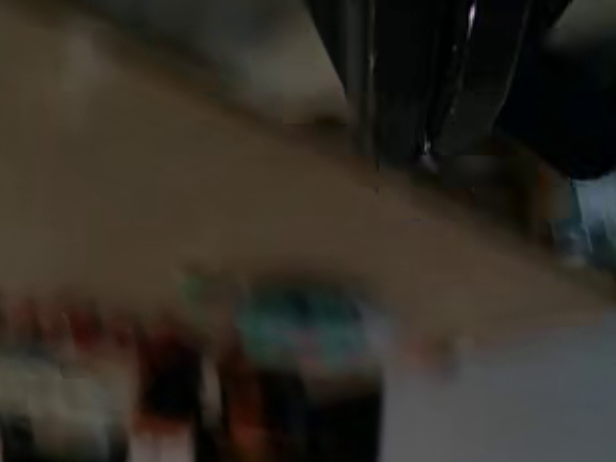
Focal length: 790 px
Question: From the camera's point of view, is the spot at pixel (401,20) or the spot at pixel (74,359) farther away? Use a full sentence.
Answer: Given the spot at pixel (74,359) and the spot at pixel (401,20), the farther one from the lens is the spot at pixel (74,359).

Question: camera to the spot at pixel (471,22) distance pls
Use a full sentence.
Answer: The camera sees the spot at pixel (471,22) at a depth of 7.4 cm.

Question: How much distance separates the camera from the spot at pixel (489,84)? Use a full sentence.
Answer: The camera depth at the spot at pixel (489,84) is 8.3 cm.

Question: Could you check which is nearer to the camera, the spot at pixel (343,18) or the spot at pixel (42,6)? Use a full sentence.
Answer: Weighing the spot at pixel (343,18) against the spot at pixel (42,6) for camera distance, the nearer is the spot at pixel (343,18).

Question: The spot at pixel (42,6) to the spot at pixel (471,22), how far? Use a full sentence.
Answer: The distance separating the spot at pixel (42,6) and the spot at pixel (471,22) is roughly 28.2 cm.

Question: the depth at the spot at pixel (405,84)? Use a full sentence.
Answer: The spot at pixel (405,84) is at a depth of 8.3 cm.

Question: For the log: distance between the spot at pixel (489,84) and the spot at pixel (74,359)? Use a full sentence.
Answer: From the spot at pixel (489,84) to the spot at pixel (74,359) it is 81.4 cm.

